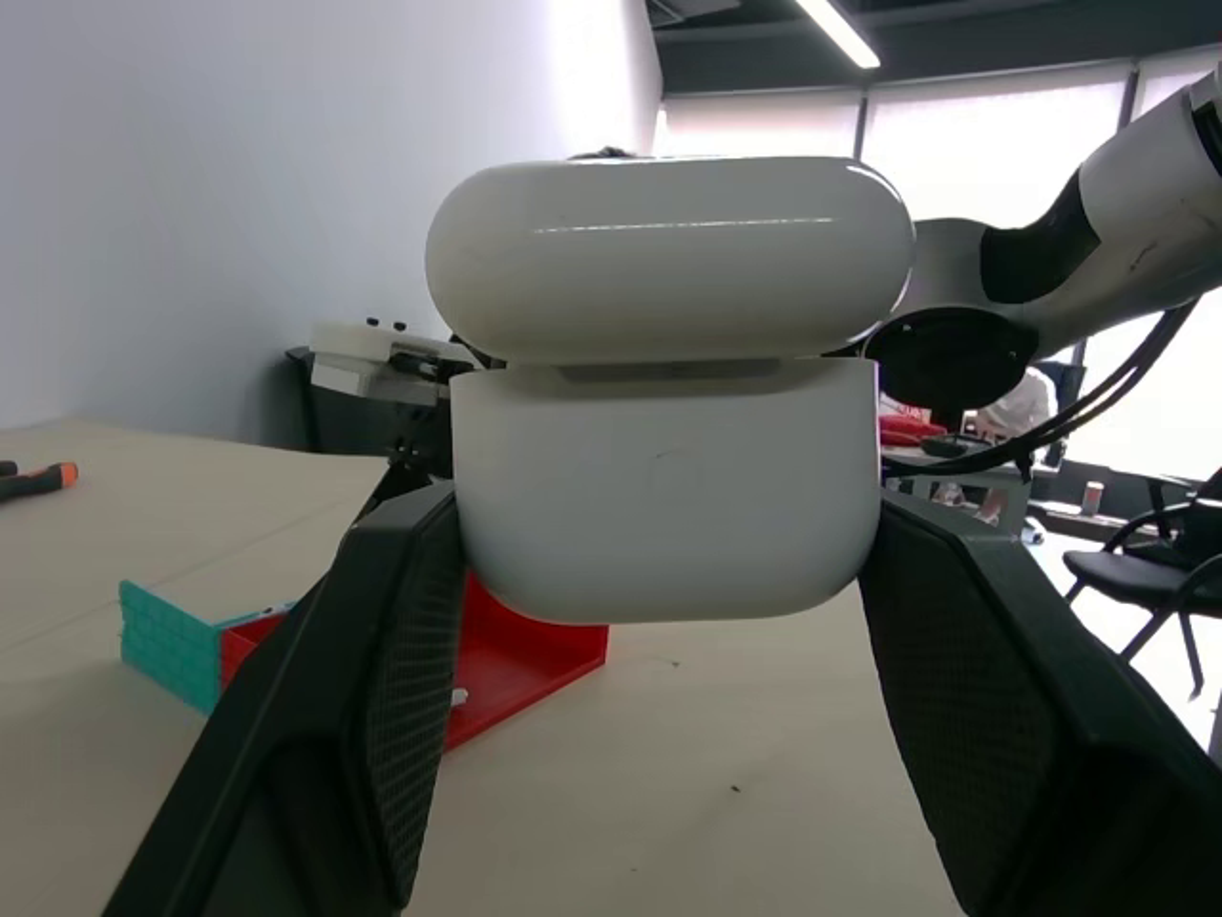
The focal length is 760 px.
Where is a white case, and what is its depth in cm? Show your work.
Position in the image: (669, 392)
Opposite edges: (456, 498), (878, 487)
Apparent size = √((878 - 456)² + (498 - 487)²) = 422 px
Real size ≈ 5.0 cm
Depth = focal length × real size / apparent size = 760 × 5.0 / 422 = 9.0 cm
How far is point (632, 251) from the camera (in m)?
0.073
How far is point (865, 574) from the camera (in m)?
0.096
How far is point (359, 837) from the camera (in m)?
0.063
